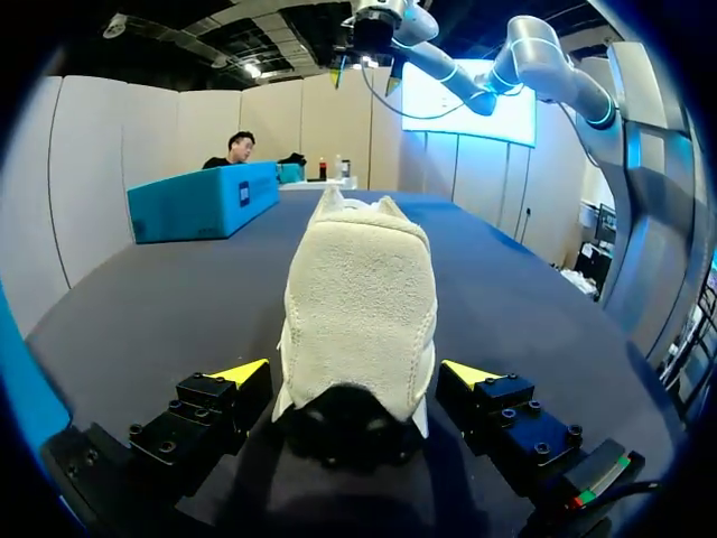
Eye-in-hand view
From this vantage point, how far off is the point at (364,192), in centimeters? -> Roughly 92.9 cm.
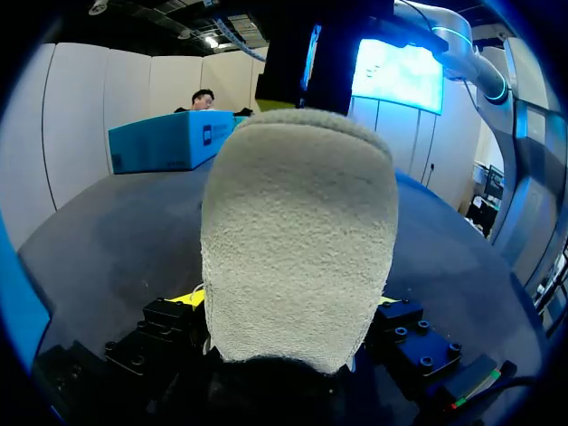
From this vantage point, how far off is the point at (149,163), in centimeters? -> Roughly 39.1 cm.
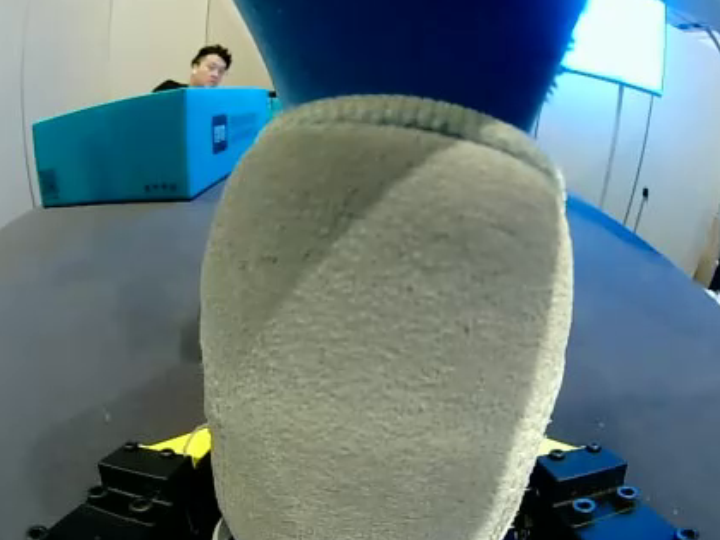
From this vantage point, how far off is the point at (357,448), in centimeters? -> Roughly 4.9 cm.
